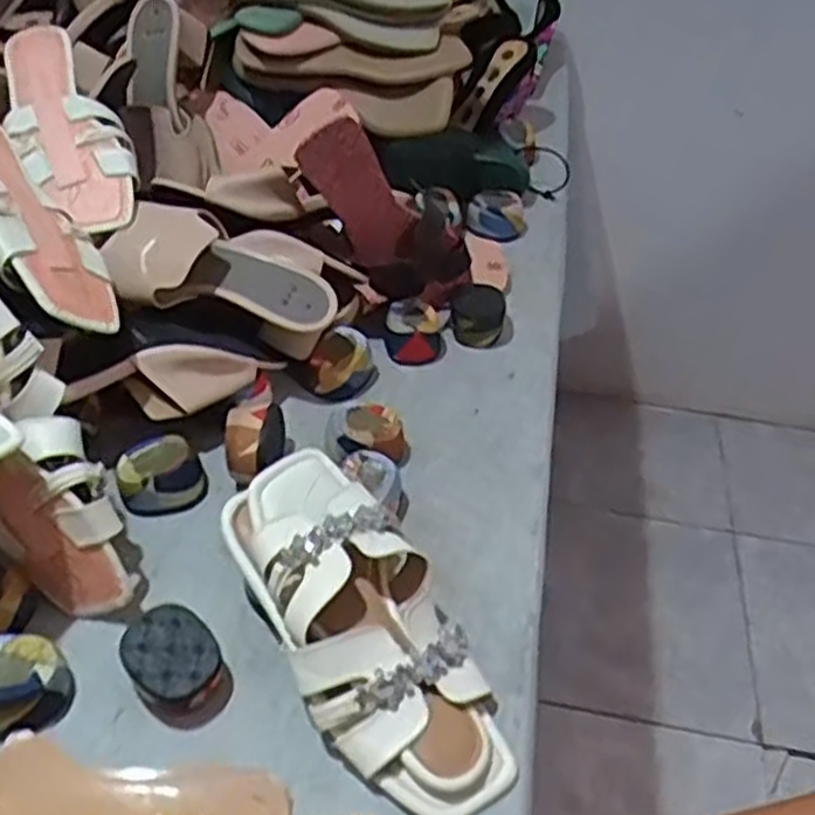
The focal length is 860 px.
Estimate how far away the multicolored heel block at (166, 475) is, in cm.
64.8
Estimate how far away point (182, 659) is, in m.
0.514
